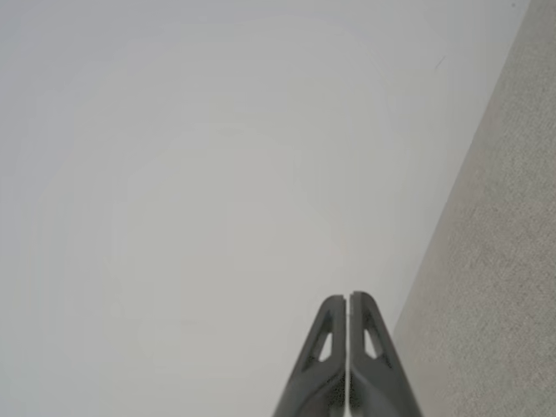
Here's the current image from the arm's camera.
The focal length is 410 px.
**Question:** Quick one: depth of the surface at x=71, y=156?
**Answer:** 0.592 m.

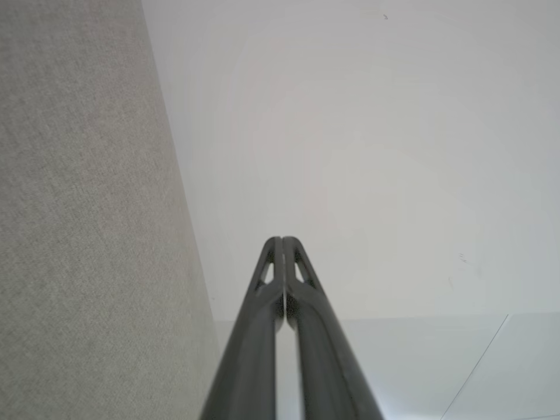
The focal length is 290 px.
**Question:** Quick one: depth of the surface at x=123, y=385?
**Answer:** 0.224 m.

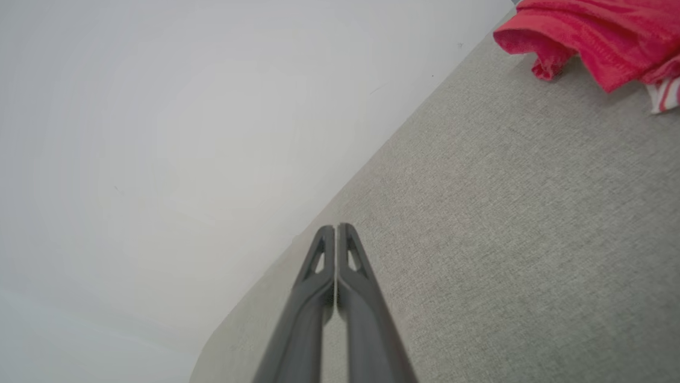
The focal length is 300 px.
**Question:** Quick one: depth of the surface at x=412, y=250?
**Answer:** 0.244 m.

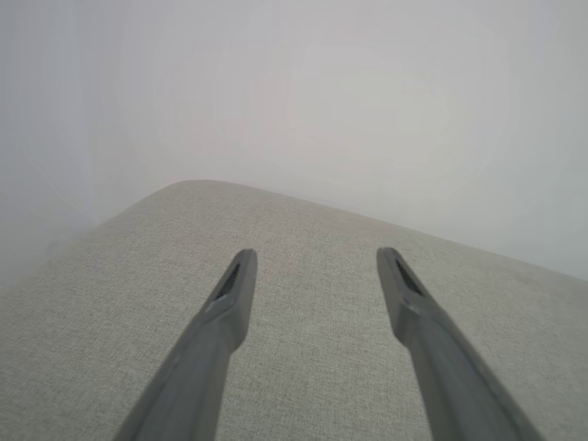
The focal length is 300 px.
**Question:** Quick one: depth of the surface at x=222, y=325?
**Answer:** 0.077 m.

